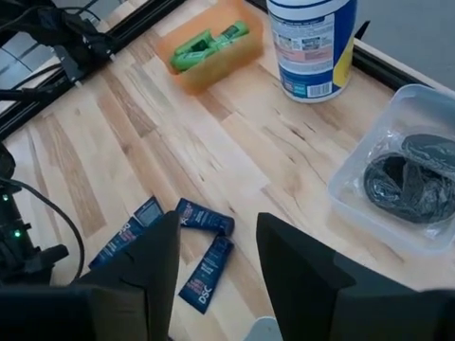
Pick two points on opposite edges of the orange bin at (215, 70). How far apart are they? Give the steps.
Real span ≈ 18.7 cm
Edges: (170, 73), (256, 17)
Apparent span = sqrt((256 - 170)^2 + (73 - 17)^2) = 103 px
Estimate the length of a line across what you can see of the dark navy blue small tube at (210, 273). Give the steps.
Real span ≈ 10.3 cm
Edges: (190, 304), (232, 242)
Apparent span = sqrt((232 - 190)^2 + (304 - 242)^2) = 75 px
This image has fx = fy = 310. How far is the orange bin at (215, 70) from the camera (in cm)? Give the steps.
Depth = focal length * real span / apparent span = 310 * 18.7 / 103 = 56.3 cm
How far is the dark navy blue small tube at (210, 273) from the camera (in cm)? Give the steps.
Depth = focal length * real span / apparent span = 310 * 10.3 / 75 = 42.6 cm
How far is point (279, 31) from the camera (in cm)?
40.4
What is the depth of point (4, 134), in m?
0.772
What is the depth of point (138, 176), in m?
0.560
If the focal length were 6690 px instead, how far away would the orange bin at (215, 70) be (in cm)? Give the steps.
Depth = focal length * real span / apparent span = 6690 * 18.7 / 103 = 1214.6 cm
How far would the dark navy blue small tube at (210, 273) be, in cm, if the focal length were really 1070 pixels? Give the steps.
Depth = focal length * real span / apparent span = 1070 * 10.3 / 75 = 146.9 cm
